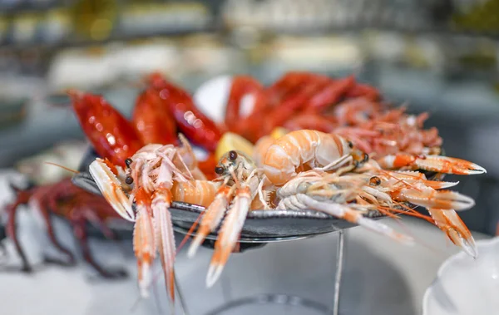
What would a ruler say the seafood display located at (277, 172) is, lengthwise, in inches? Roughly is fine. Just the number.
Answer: 15
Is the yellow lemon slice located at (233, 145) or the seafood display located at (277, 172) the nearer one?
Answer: seafood display
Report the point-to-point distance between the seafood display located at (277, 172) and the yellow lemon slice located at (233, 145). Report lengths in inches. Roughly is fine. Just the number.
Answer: 5
